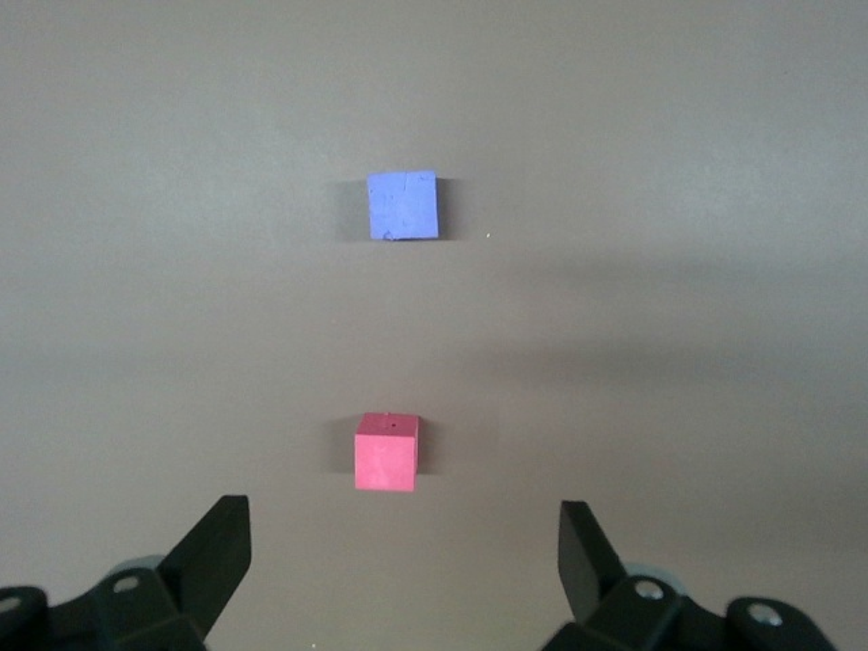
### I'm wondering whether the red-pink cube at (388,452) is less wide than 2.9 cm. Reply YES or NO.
NO.

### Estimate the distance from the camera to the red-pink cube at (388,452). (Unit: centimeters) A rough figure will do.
52

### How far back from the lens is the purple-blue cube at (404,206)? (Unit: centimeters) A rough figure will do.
48

